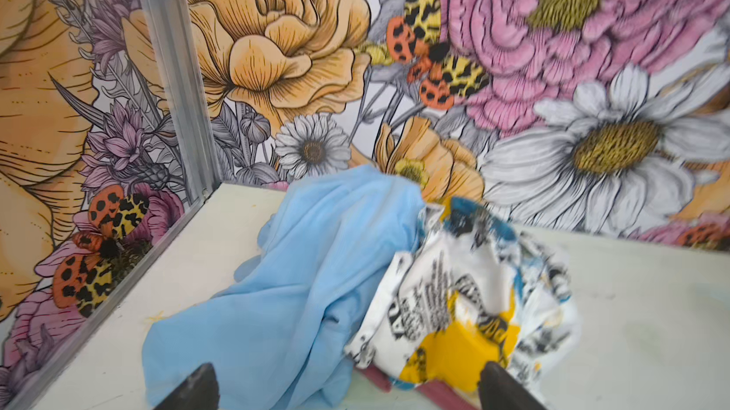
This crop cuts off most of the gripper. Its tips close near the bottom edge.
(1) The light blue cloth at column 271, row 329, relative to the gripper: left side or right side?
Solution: I'm going with left.
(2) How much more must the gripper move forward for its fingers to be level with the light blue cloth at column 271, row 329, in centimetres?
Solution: Still 13.4 cm.
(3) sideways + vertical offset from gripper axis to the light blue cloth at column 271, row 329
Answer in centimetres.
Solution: Shift 7.0 cm left and 11.8 cm down.
